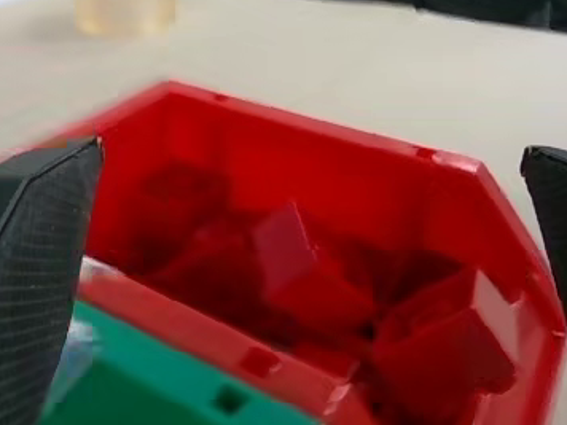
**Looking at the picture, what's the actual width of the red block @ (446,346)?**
1.8 inches

